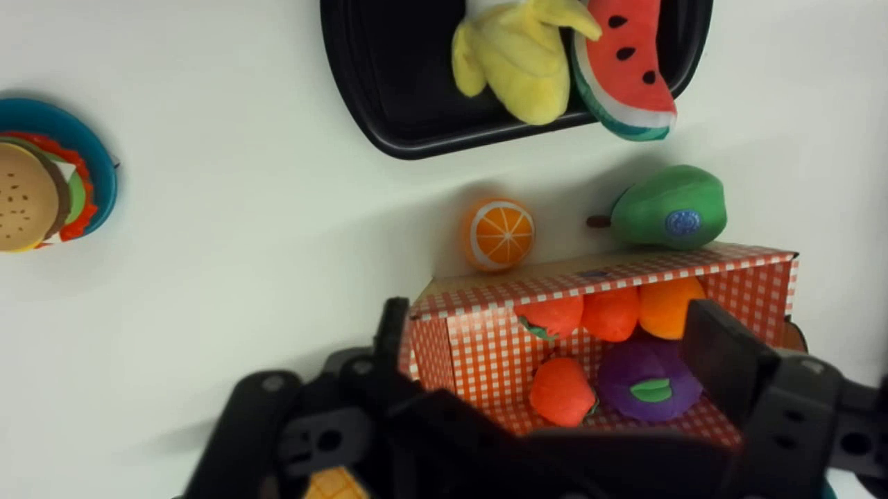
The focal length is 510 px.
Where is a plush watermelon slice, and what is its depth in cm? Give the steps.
Pixel: (621, 85)
Opposite edges: (575, 76), (658, 64)
Size in the image = √((658 - 575)² + (76 - 64)²) = 84 px
Actual size ≈ 4.9 cm
Distance from the camera = focal length · actual size / size in the image = 510 · 4.9 / 84 = 29.8 cm
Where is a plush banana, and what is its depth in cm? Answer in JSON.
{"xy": [510, 57], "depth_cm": 29.4}
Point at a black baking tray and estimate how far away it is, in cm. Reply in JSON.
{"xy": [420, 120], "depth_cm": 36.8}
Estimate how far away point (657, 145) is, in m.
0.401
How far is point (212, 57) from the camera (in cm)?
33.9
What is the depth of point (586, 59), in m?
0.314
